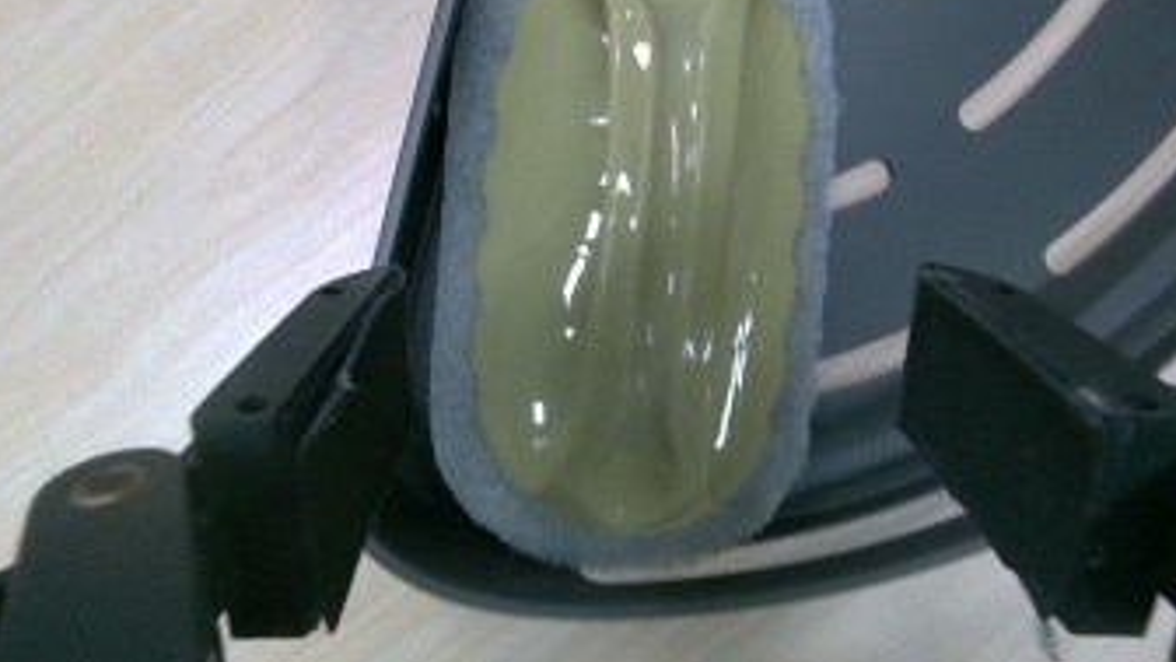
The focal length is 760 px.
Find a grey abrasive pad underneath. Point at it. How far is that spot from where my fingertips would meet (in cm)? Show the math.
Where the fingertips would meet: pixel (649, 317), depth: about 11.4 cm
Grey abrasive pad underneath: pixel (561, 541), depth: about 15.2 cm
Ahead = object depth - fingertip depth = 15.2 - 11.4 = 3.8 cm
Right of the fingertips: about -1.4 cm
Down from the fingertips: about 4.7 cm
Straight-line distance = sqrt(ahead^2 + right^2 + down^2) = sqrt(3.8^2 + (-1.4)^2 + 4.7^2) = 6.2 cm
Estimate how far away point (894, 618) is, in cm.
18.2
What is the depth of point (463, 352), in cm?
15.2
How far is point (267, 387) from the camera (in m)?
0.071
